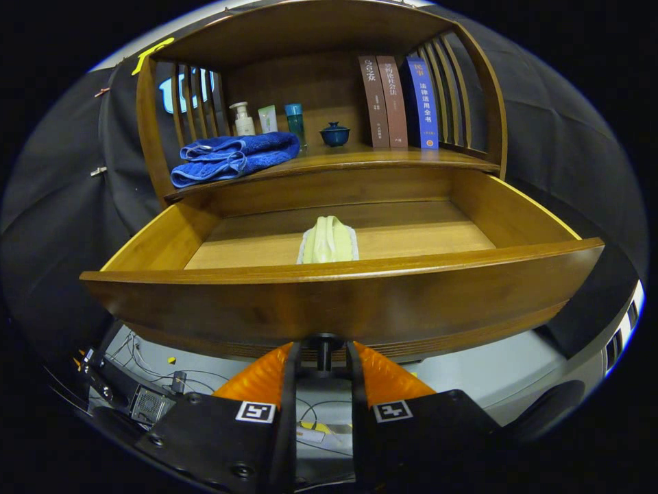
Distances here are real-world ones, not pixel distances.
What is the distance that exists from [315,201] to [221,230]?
196 mm

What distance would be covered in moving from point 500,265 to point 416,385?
0.282 ft

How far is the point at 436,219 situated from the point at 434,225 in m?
0.02

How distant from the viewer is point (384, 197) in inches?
16.46

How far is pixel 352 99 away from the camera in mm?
474

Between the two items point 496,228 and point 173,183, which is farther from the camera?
point 173,183

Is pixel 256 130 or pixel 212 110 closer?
pixel 212 110

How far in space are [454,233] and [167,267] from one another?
44.0 cm

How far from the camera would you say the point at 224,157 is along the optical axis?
0.913 ft

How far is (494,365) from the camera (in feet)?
2.01

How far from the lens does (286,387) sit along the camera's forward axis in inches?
3.21

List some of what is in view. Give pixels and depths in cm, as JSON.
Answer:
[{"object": "countertop", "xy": [403, 159], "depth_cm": 26.8}, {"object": "folded blue towel", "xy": [235, 156], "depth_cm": 28.1}, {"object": "small dark knob", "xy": [324, 351], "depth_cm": 12.7}, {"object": "wooden drawer", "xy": [341, 302], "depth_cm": 11.9}, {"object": "dark blue lidded cup", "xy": [334, 134], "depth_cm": 43.4}, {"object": "grey floor", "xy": [485, 377], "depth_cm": 57.9}]

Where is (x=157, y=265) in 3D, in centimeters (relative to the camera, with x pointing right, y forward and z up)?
(-24.2, 24.8, -2.7)

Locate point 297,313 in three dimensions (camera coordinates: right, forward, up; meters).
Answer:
(-0.019, 0.126, -0.044)

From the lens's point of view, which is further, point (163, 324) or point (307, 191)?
point (307, 191)

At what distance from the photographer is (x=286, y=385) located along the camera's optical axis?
0.08m

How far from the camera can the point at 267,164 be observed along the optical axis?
0.30 meters

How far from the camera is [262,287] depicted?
4.53 inches
